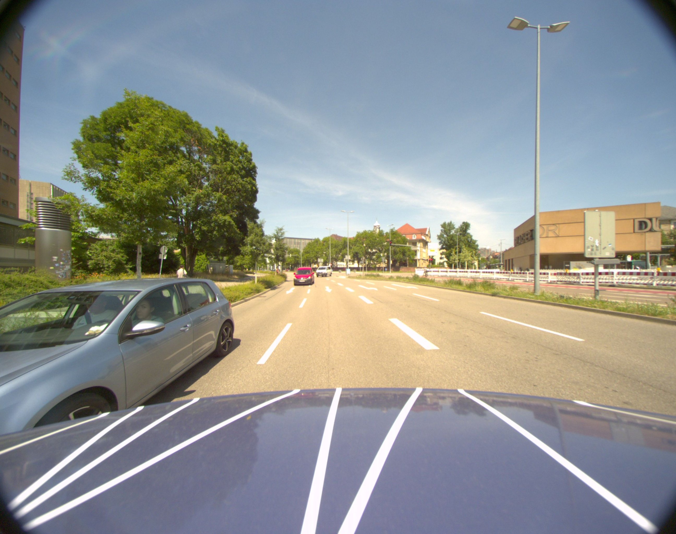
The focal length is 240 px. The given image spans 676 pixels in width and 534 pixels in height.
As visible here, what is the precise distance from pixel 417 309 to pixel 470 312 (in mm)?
1768

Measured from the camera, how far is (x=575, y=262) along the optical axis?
26.1 meters

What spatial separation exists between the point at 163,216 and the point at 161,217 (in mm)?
73

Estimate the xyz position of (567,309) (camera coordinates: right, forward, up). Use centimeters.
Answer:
(758, 788, -133)

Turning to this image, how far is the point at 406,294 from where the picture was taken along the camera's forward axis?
46.1 feet

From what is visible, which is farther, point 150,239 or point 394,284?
point 394,284

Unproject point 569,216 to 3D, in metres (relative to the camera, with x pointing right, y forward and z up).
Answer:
(24.87, 25.68, 5.71)

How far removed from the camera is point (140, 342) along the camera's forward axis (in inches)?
93.4

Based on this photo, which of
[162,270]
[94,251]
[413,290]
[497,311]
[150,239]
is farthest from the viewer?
[162,270]

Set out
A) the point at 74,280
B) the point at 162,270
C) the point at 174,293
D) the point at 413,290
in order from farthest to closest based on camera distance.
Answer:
the point at 162,270
the point at 413,290
the point at 74,280
the point at 174,293

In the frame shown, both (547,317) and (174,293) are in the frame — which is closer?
(174,293)

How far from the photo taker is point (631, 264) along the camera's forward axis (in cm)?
4887

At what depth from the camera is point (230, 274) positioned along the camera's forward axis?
36.5 m

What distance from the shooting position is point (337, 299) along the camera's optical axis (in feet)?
41.9

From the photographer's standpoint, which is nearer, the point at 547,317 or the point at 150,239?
the point at 150,239

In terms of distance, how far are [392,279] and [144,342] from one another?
1043 inches

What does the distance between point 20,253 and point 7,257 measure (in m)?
1.28

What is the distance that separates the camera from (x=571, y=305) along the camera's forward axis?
8.27m

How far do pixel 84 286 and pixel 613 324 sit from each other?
739 inches

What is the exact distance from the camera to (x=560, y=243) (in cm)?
2598

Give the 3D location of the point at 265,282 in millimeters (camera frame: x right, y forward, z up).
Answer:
(-6127, 19679, -1087)

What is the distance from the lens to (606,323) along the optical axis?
20.9 ft

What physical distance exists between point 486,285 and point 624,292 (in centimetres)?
796
